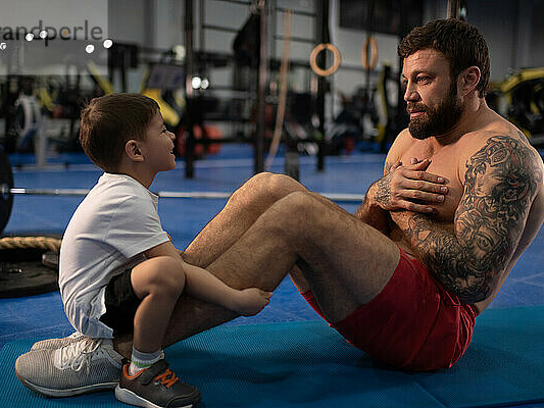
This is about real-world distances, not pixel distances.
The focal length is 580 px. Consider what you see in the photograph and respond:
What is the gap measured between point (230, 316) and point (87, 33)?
4.73 m

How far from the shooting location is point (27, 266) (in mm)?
2353

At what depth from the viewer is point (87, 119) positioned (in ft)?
4.01

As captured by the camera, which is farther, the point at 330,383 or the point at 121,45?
the point at 121,45

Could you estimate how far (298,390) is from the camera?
1319 mm

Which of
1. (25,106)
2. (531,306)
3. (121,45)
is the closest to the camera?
(531,306)

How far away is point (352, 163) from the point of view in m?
8.09

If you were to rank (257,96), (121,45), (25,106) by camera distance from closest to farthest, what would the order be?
1. (257,96)
2. (25,106)
3. (121,45)

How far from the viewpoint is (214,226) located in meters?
1.44

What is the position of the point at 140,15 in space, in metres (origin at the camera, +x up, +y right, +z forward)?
(3.36, -2.35, 10.29)

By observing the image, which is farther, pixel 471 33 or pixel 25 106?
pixel 25 106

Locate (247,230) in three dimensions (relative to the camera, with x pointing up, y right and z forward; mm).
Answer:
(-61, -57, 1355)

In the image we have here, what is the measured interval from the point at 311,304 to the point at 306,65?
7702 mm

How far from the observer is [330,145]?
8.99m

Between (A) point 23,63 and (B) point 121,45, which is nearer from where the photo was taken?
(A) point 23,63

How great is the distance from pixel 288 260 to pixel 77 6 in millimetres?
4288

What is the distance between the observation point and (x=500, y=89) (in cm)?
751

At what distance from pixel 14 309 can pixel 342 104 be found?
8.07 meters

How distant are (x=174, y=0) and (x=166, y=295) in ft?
34.5

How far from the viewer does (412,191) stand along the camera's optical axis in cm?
140

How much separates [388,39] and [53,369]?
12536mm

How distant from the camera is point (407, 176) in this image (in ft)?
4.65

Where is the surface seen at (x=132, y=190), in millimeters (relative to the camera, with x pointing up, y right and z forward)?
(29, -291, 1200)
